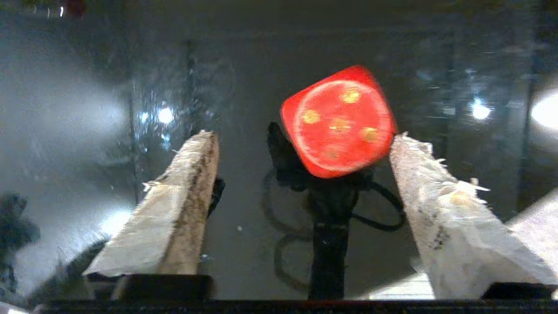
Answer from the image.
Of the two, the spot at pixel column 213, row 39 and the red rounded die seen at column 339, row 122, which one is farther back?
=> the spot at pixel column 213, row 39
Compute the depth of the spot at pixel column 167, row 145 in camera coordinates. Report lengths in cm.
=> around 21.7 cm
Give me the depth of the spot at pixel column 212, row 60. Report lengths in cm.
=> around 20.3 cm
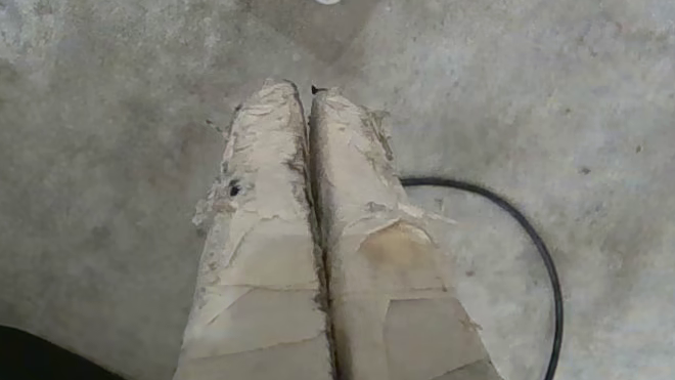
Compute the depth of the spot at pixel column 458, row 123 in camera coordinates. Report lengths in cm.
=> around 51.1 cm
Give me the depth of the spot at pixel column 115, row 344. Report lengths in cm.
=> around 53.8 cm
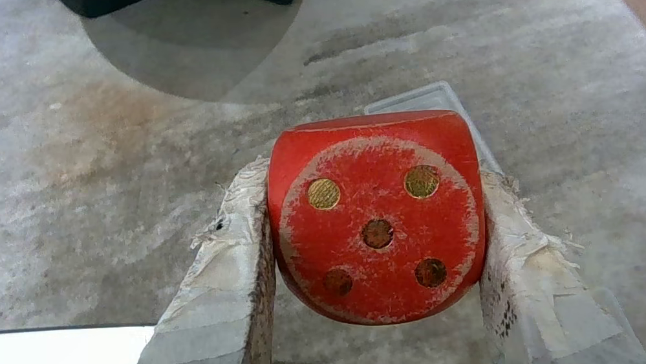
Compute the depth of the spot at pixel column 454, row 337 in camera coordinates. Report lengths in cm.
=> around 63.1 cm
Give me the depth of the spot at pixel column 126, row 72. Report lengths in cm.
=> around 97.8 cm
